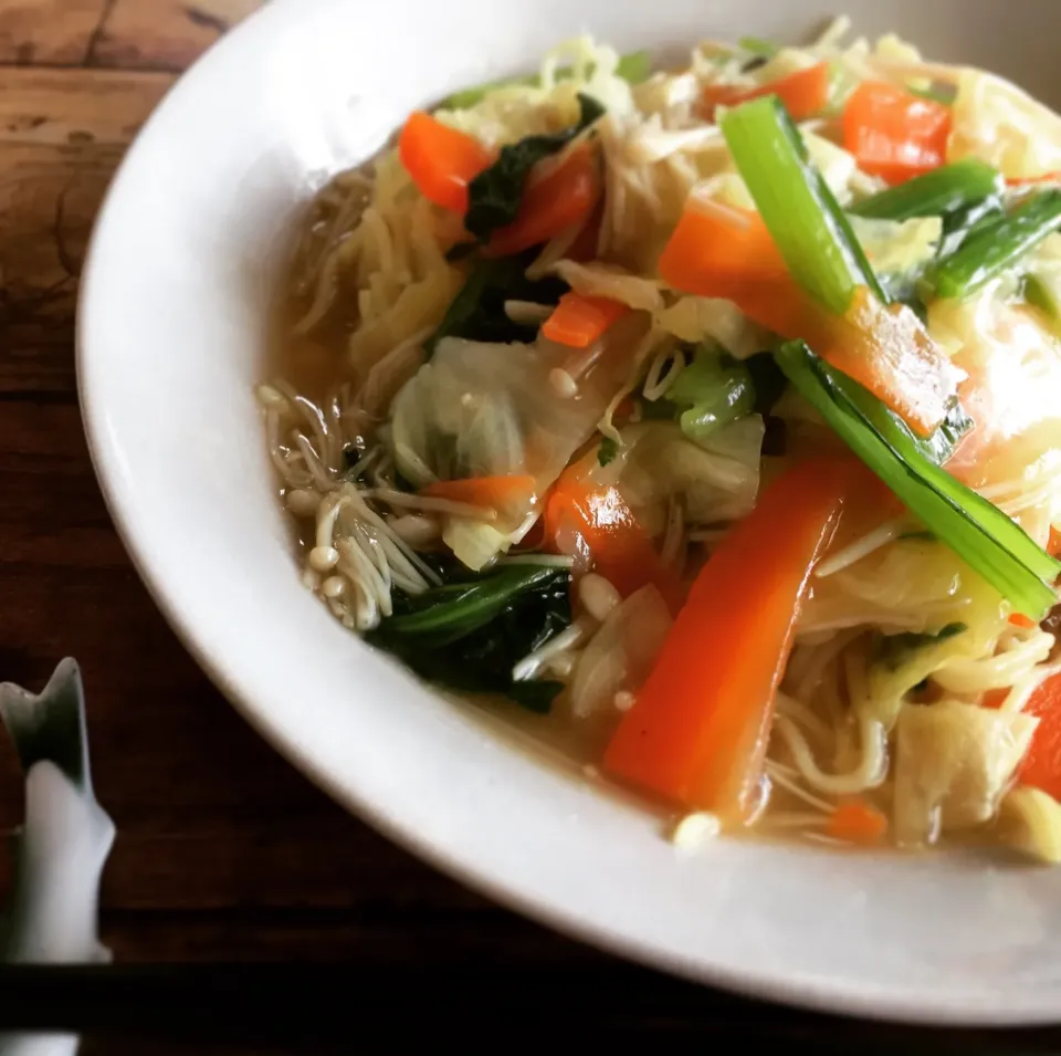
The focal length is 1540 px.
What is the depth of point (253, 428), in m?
0.248
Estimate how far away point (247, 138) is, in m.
0.273
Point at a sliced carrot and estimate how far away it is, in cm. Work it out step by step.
Position in the image: (731, 651)
Opposite edges: (668, 797), (817, 459)
Span in pixels = √((817 - 668)² + (797 - 459)²) = 369 px
Real span ≈ 5.3 cm
Depth = focal length · real span / span in pixels = 1540 · 5.3 / 369 = 22.1 cm
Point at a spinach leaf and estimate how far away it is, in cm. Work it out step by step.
Position in the image: (481, 631)
Opposite edges: (370, 642), (569, 616)
Span in pixels = √((569 - 370)² + (642 - 616)²) = 201 px
Real span ≈ 3.0 cm
Depth = focal length · real span / span in pixels = 1540 · 3.0 / 201 = 23.0 cm
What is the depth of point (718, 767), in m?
0.217
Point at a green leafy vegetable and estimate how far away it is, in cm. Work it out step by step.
Position in the image: (798, 205)
Opposite edges: (743, 105), (849, 304)
Span in pixels = √((849 - 743)² + (304 - 105)²) = 225 px
Real span ≈ 3.5 cm
Depth = focal length · real span / span in pixels = 1540 · 3.5 / 225 = 24.0 cm
